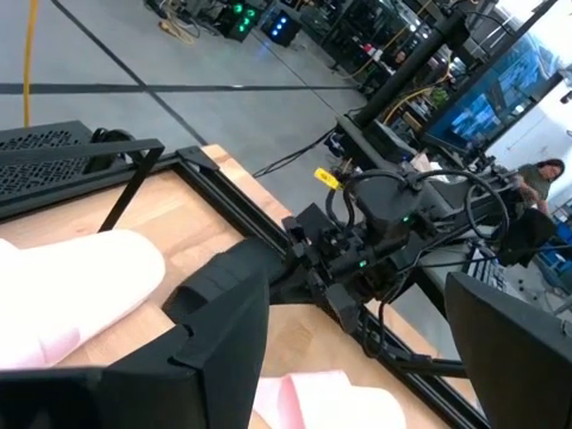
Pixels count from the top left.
Relative to the gripper's current aim, how far over and up or down is the pink slide at (29, 299) (mm)?
left: 193mm, then down: 73mm
How far is it, along the gripper's heading, from the fingertips to the pink slide at (29, 299) (mm)?
109mm
